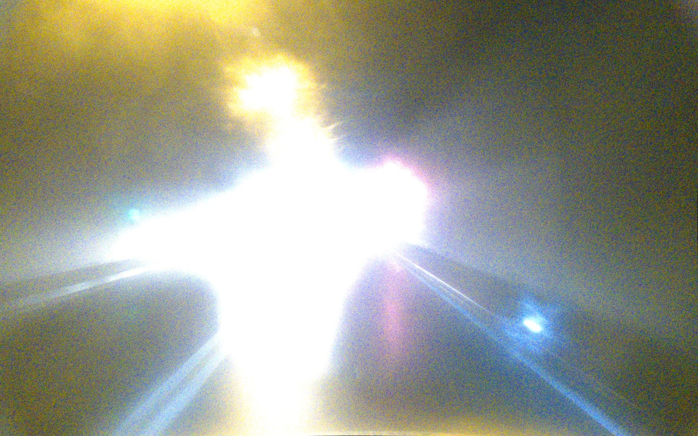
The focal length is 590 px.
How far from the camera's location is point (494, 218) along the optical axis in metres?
14.7

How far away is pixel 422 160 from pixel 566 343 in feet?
63.7

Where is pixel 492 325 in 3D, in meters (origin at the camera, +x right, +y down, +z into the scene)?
(1.96, 1.50, 8.34)

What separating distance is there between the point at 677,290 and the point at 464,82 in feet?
30.1

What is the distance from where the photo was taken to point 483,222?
15669mm

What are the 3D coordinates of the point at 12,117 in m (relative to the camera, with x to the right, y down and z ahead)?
(-6.93, -1.86, 11.87)

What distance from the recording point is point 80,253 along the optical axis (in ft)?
48.5

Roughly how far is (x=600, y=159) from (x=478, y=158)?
24.1 ft

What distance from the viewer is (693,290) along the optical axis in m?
6.23

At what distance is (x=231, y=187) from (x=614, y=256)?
28952 mm

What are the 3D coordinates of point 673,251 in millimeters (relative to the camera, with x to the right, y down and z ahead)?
(3670, 409, 6751)

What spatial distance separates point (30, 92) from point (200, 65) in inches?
154

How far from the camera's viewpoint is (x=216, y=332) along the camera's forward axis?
7.60m

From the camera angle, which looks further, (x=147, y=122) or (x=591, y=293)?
(x=147, y=122)

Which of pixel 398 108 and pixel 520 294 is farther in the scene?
pixel 398 108

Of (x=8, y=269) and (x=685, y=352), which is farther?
(x=8, y=269)

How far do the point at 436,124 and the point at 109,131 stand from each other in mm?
10315

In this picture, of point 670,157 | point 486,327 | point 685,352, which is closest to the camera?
point 685,352

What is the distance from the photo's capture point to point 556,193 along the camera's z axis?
10.3 meters

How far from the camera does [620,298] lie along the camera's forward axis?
7.66 metres

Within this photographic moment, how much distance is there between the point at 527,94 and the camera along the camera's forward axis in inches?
449

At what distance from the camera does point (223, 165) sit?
31686mm

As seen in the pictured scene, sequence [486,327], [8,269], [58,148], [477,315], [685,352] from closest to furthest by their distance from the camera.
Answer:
1. [685,352]
2. [486,327]
3. [477,315]
4. [8,269]
5. [58,148]
